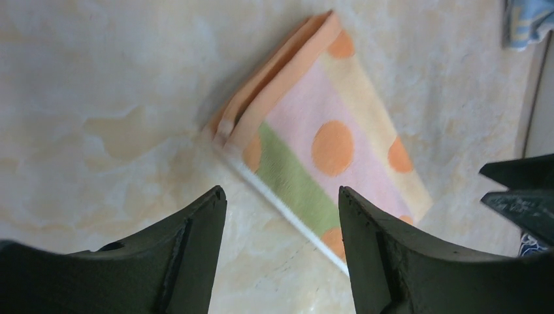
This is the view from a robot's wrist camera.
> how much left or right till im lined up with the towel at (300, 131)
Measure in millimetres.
14mm to the right
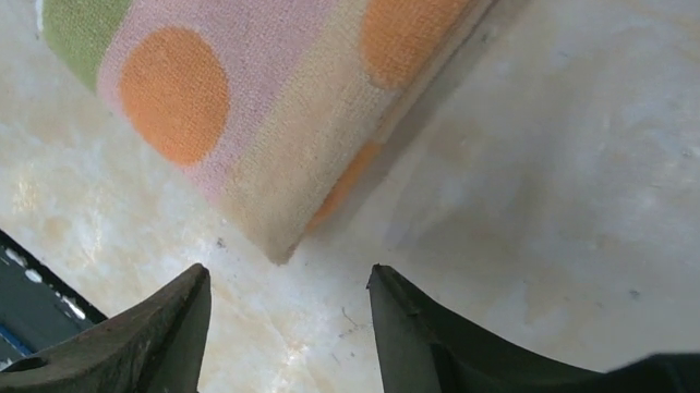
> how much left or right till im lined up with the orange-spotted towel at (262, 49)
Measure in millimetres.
9mm to the left
